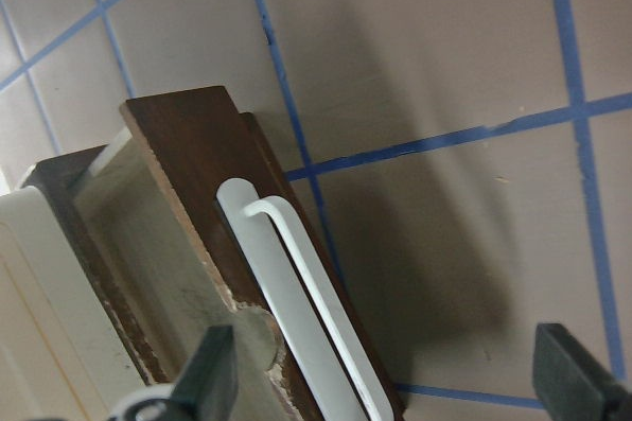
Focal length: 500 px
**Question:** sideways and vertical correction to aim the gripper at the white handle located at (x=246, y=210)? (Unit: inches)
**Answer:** left: 3.0 inches; up: 0.4 inches

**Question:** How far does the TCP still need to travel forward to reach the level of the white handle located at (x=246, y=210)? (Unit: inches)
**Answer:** ~5.7 inches

